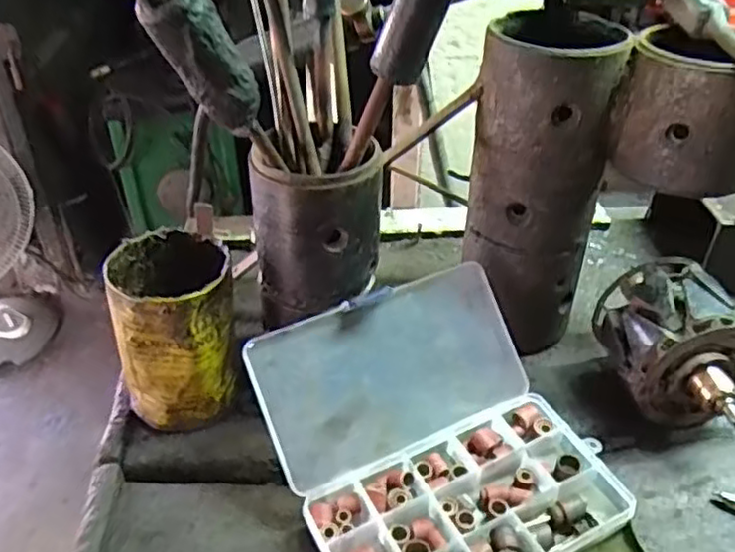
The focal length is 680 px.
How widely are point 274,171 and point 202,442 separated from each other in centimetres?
19.1

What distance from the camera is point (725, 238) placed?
54.2cm

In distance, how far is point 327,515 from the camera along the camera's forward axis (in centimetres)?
39.6

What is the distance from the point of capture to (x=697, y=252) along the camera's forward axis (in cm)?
56.0

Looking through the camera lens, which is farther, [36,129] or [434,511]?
[36,129]

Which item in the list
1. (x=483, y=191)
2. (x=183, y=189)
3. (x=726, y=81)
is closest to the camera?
(x=726, y=81)

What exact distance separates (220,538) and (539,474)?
19.4 cm

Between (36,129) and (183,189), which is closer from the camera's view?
(36,129)

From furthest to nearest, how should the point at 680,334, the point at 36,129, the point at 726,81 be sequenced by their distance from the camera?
the point at 36,129
the point at 680,334
the point at 726,81

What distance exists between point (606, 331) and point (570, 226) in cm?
8.0

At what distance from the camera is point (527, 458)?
42.1 cm

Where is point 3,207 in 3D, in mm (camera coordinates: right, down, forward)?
(-888, -168, 1659)

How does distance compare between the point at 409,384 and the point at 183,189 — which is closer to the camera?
the point at 409,384

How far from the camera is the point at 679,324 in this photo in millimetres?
432

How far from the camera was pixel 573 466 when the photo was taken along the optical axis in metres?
0.42

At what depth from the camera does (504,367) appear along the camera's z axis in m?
0.46

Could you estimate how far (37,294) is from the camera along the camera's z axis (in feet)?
6.83

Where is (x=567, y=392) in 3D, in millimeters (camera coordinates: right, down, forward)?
(146, 85, 494)

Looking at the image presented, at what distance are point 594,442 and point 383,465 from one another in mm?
136

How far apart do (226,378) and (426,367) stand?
13.6 cm

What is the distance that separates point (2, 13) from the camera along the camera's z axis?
1598mm

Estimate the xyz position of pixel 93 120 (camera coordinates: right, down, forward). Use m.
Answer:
(-0.732, -0.415, 1.819)

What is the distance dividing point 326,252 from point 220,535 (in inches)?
7.04
